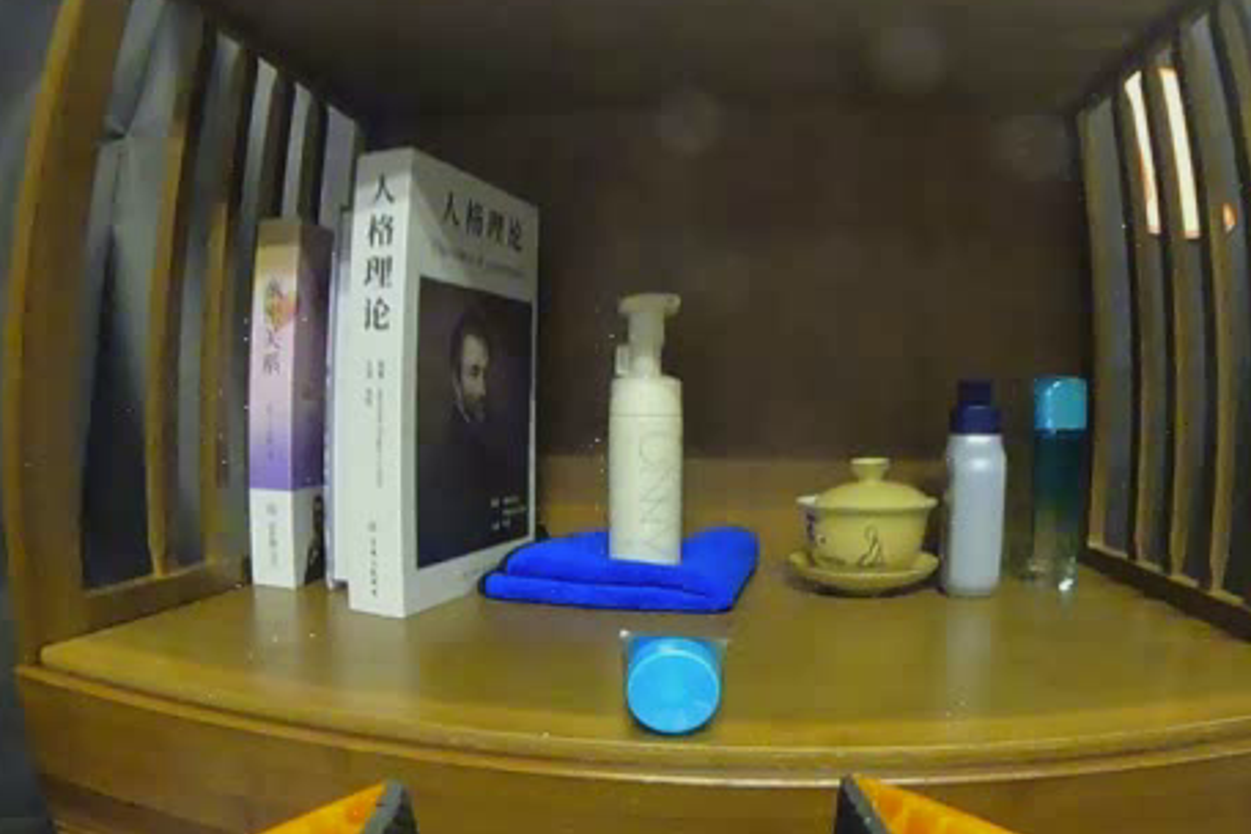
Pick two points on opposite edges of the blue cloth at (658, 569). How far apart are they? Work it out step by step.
Physical span ≈ 14.2 cm
Edges: (497, 569), (753, 569)
Span in pixels = 753 - 497 = 256 px
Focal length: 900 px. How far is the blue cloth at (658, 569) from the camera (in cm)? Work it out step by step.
Depth = focal length · physical span / span in pixels = 900 · 14.2 / 256 = 49.9 cm
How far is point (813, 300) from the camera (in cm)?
62.0
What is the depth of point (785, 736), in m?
0.277
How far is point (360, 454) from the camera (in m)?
0.438
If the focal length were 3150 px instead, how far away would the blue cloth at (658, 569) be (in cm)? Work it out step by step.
Depth = focal length · physical span / span in pixels = 3150 · 14.2 / 256 = 174.7 cm
